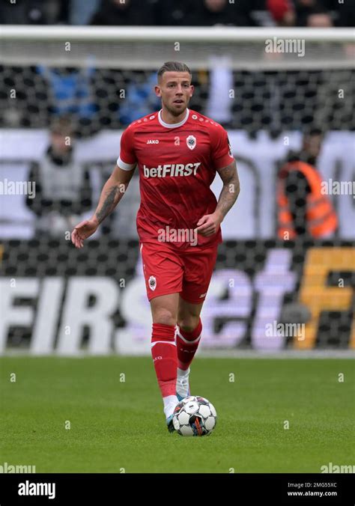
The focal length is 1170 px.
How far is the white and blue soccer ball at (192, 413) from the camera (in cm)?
780.1
